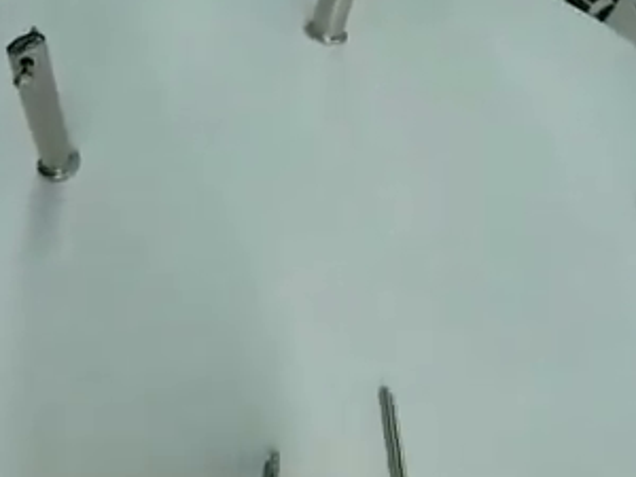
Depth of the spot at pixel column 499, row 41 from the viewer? approximately 35.6 cm
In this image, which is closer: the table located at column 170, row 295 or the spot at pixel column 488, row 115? the table located at column 170, row 295
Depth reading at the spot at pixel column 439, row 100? approximately 25.7 cm
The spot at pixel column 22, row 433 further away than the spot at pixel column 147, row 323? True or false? false
